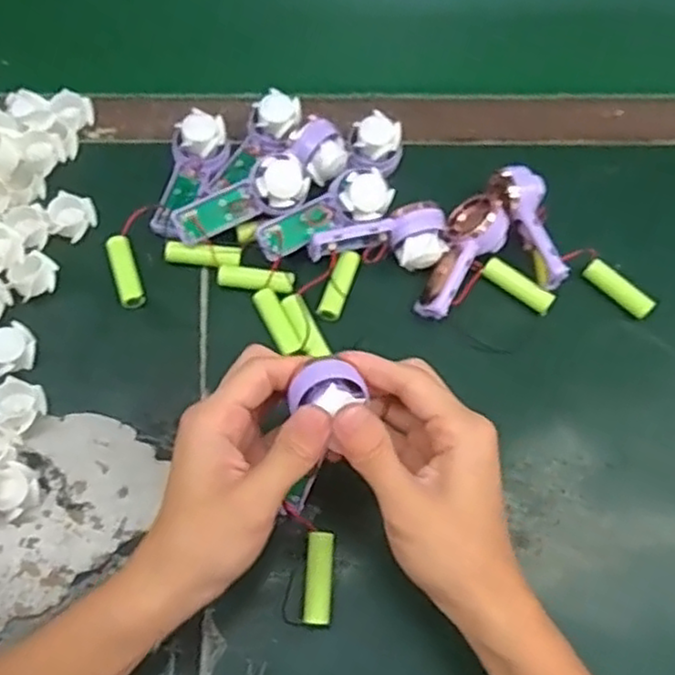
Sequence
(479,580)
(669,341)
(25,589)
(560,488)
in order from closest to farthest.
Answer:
(479,580) < (25,589) < (560,488) < (669,341)

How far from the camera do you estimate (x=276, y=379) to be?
36.1 cm

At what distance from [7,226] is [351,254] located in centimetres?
22.8

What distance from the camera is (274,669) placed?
386mm

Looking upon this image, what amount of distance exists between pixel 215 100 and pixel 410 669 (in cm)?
42.6

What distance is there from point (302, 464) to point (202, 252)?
0.20 meters

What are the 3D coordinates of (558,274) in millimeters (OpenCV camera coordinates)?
(143, -40, 480)

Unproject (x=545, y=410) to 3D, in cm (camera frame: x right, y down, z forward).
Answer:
(13.5, 4.9, 47.4)

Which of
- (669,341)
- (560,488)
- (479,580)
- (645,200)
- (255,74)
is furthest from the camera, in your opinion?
(255,74)

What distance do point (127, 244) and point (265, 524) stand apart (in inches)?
9.28

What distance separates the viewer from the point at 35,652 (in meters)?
0.32

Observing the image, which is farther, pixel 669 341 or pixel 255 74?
pixel 255 74

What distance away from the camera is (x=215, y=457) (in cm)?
33.1

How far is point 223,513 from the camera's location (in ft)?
1.06

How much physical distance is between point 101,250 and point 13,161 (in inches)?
3.09

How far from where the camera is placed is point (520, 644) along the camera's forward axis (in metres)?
0.33

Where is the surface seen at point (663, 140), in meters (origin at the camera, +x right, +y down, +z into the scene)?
(0.253, -0.151, 0.584)

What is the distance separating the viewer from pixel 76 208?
48.4 centimetres

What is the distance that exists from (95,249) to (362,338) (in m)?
0.19

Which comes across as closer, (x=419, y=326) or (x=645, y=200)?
(x=419, y=326)

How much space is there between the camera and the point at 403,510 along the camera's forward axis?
33.1cm

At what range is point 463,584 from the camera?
329 millimetres
